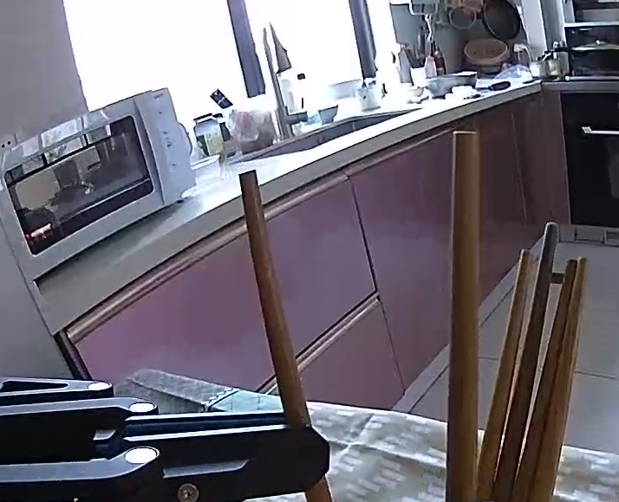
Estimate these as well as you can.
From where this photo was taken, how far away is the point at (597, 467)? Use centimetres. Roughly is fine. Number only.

27

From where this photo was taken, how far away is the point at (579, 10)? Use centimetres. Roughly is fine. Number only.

230

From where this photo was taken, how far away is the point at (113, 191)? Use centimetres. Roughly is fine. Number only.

102

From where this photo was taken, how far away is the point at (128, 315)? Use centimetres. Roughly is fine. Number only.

84

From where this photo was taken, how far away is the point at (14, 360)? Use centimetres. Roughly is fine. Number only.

61

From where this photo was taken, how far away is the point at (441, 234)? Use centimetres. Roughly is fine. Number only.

159

